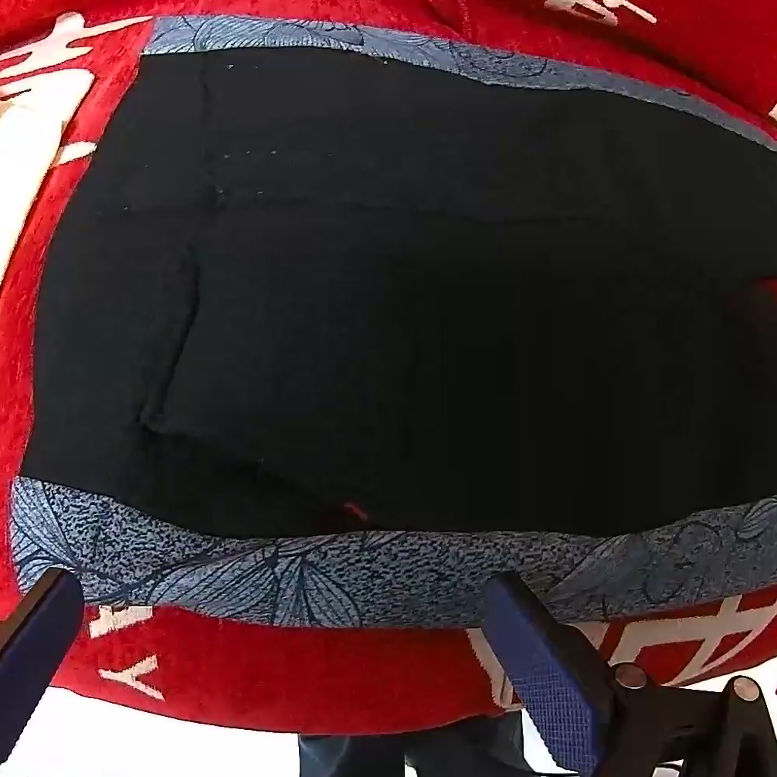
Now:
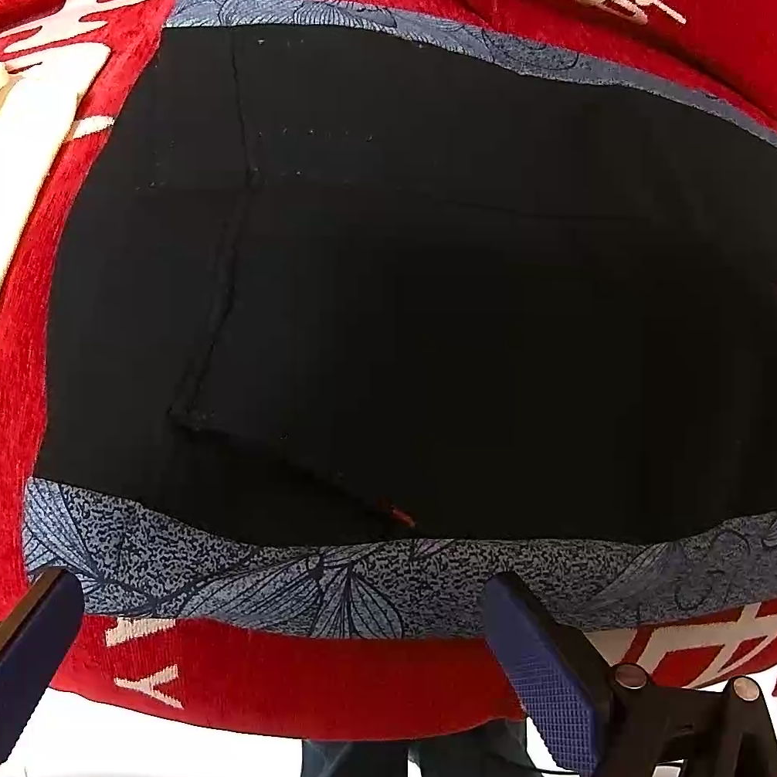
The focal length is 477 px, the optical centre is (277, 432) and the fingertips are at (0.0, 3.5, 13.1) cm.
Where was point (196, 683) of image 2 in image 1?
[174, 674]
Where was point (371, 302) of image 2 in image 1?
[327, 310]
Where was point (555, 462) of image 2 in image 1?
[506, 457]
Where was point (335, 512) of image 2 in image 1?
[292, 506]
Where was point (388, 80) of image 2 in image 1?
[352, 98]
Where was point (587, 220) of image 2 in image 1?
[545, 223]
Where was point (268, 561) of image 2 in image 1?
[229, 551]
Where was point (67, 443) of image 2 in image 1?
[49, 446]
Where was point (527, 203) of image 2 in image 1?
[485, 209]
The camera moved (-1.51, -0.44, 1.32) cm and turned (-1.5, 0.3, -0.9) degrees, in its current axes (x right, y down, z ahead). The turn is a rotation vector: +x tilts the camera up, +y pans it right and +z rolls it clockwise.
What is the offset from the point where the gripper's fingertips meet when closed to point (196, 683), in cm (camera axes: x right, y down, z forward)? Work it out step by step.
In image 1: (174, 674)
Lens distortion: too large to triangulate
Estimated depth ≈ 18.3 cm
Right of the camera ≈ -3.5 cm
Down from the camera ≈ 10.8 cm
From the fingertips = (right, down, depth) - fingertips = (-3.5, 10.8, 18.3) - (0.0, 3.5, 13.1) = (-3.5, 7.3, 5.2) cm
Between the fingers? no
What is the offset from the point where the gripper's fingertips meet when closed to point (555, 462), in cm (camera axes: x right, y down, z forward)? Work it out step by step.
In image 1: (506, 457)
Lens distortion: too large to triangulate
Estimated depth ≈ 14.4 cm
Right of the camera ≈ 9.6 cm
Down from the camera ≈ 1.0 cm
From the fingertips = (right, down, depth) - fingertips = (9.6, 1.0, 14.4) - (0.0, 3.5, 13.1) = (9.6, -2.5, 1.3) cm
Between the fingers? no
